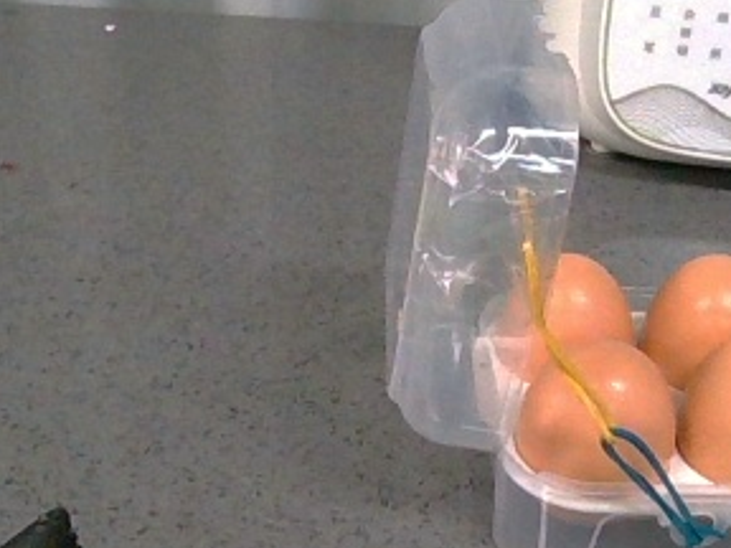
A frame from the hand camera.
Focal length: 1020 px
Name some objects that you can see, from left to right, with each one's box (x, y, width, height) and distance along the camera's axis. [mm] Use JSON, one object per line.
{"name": "brown egg", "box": [515, 340, 160, 142], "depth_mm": 266}
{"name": "brown egg", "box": [520, 251, 115, 130], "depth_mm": 297}

